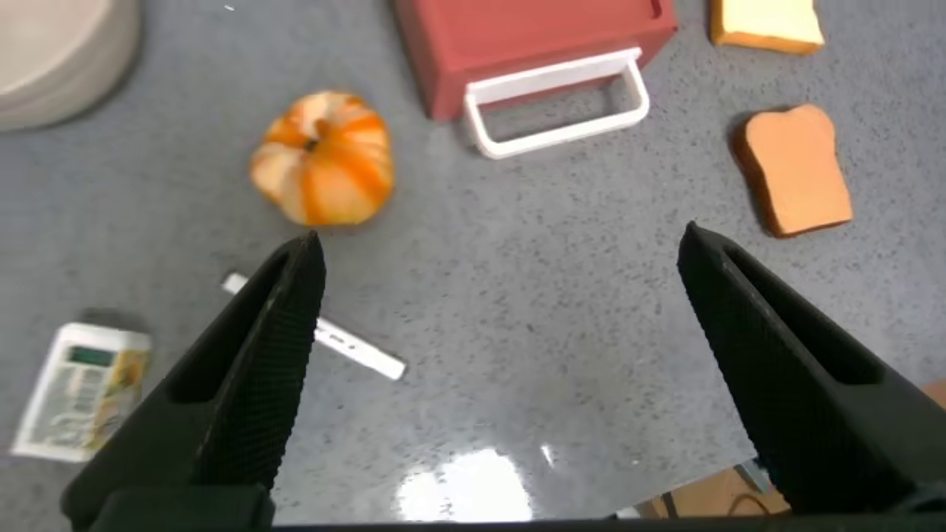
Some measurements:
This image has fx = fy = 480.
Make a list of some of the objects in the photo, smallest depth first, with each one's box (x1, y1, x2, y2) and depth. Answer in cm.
1. white round container: [0, 0, 140, 132]; 26.9 cm
2. red box: [395, 0, 677, 120]; 33.0 cm
3. orange pumpkin: [250, 92, 395, 226]; 33.5 cm
4. white marker: [222, 273, 405, 380]; 34.6 cm
5. toy bread slice: [733, 103, 853, 238]; 42.5 cm

